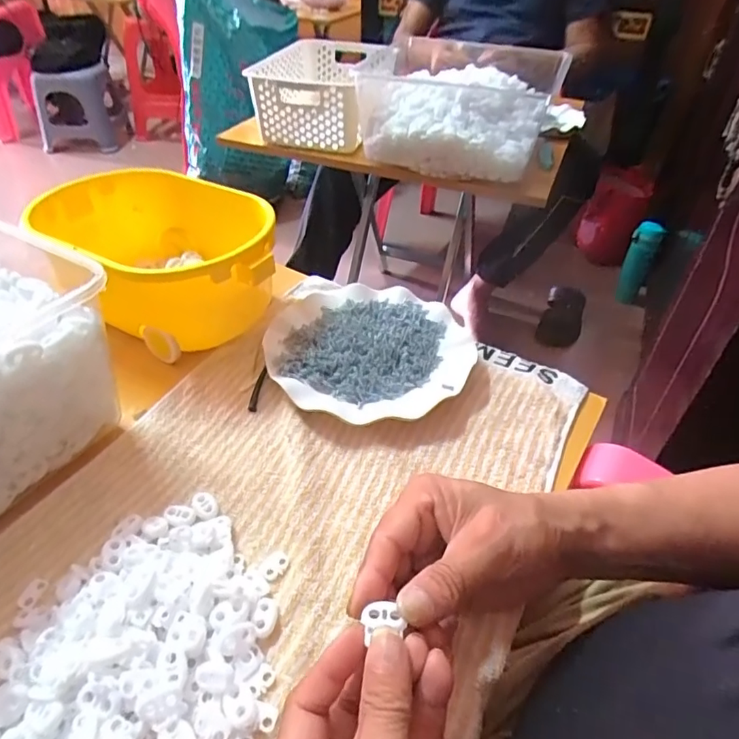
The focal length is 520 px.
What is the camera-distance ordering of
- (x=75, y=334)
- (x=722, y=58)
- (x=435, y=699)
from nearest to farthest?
1. (x=435, y=699)
2. (x=75, y=334)
3. (x=722, y=58)

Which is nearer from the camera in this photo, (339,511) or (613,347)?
(339,511)

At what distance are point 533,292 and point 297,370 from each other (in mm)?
1170

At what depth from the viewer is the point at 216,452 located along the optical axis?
40.4cm

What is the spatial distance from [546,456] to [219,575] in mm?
275

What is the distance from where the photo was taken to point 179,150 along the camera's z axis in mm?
2413

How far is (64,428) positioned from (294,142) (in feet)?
2.256

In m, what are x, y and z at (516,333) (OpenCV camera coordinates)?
(0.415, -0.101, 1.451)

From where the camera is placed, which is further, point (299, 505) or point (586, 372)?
point (586, 372)

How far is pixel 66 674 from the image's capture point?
260 mm

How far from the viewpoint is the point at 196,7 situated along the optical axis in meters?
1.388

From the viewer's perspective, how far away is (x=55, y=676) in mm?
261

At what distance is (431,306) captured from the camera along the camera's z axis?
1.714 feet

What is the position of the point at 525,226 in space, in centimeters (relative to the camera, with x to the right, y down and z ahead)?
(47.7, -43.5, 157.4)

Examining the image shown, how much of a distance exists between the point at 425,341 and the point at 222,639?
298 mm

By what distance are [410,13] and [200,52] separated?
0.604 metres

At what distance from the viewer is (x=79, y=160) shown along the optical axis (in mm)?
2312

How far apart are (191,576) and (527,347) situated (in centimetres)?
127.5

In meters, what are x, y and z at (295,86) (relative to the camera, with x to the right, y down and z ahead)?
(-0.116, -0.443, 0.806)

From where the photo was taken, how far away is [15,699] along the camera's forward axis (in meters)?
0.262

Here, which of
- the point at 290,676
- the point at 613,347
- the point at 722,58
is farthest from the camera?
the point at 613,347

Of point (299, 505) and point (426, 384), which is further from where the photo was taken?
point (426, 384)

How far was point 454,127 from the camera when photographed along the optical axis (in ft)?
2.606
